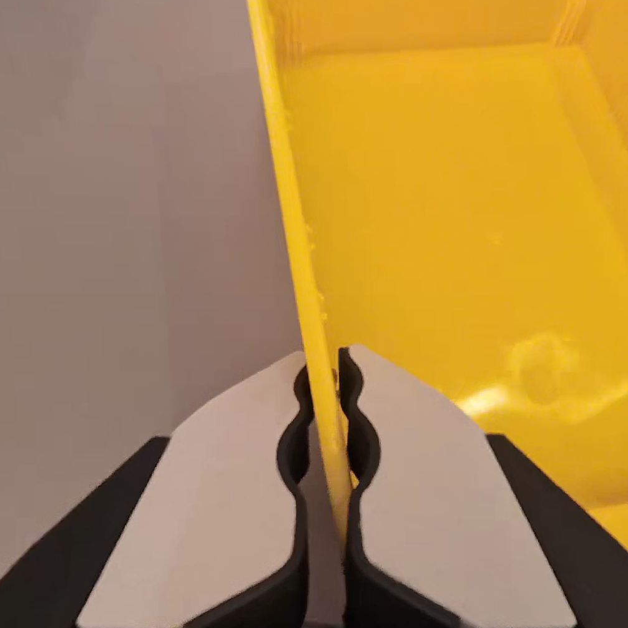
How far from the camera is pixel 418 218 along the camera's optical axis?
0.252 m

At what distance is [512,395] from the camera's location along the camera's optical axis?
20.6cm

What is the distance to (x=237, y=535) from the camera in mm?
71

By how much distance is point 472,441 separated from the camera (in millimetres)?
89

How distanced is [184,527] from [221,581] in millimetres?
12

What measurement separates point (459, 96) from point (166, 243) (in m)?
0.176

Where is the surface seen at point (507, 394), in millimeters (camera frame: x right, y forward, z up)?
(82, 206, -35)

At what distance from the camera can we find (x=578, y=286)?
0.234m

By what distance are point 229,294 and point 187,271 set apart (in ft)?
0.075

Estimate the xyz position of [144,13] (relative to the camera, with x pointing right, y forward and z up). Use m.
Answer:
(-0.096, 0.324, 0.167)

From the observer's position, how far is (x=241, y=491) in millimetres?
79

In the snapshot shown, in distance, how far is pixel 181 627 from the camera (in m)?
0.058

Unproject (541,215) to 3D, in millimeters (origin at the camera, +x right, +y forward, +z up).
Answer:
(113, 254, 46)

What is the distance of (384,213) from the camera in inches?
9.98

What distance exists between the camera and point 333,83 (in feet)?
0.963
